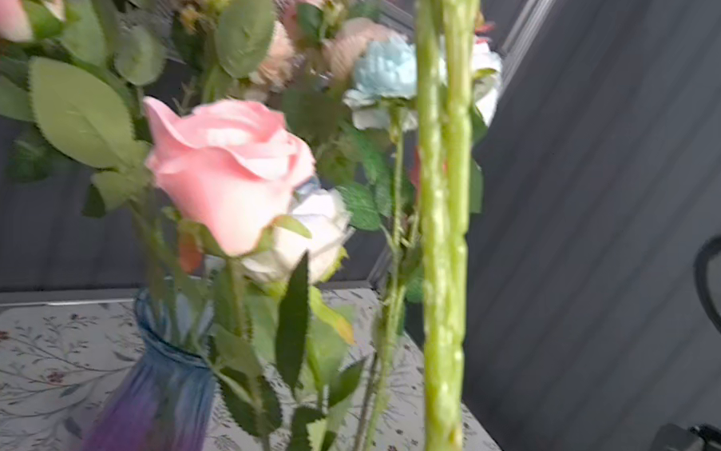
**Report the point-to-point distance between the spot at pixel (140, 65) and the blue-purple vase located at (144, 437). A rough figure will do.**
~11 inches

**How far into the scene is the blue-purple vase located at (144, 437), counting from the camera? A rough figure will do.**
~18 inches

**Let me know the depth of the spot at pixel (574, 380). A rough figure will do.**
~33 inches

**Need depth of the spot at pixel (324, 377) from the camera. A rough figure will do.**
~12 inches

**Guess how far the spot at pixel (30, 277) is from the lens. A rough figure will do.**
~29 inches

